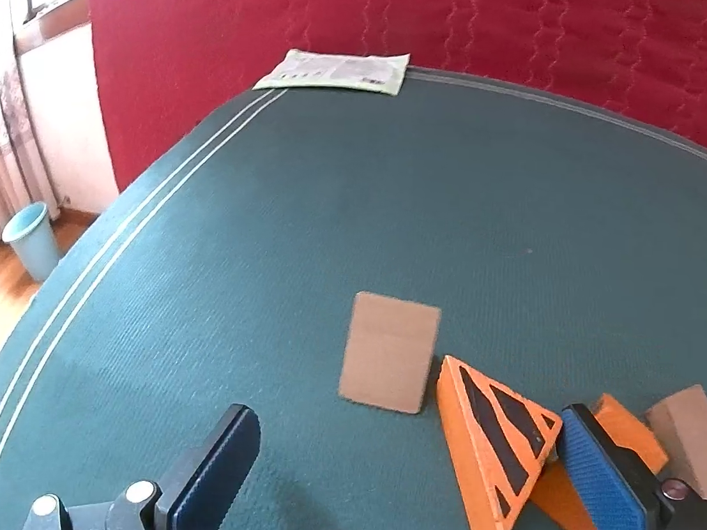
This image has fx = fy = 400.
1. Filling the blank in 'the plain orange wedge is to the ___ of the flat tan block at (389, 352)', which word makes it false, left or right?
Left
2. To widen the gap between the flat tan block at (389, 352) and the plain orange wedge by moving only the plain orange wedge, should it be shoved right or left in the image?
Right
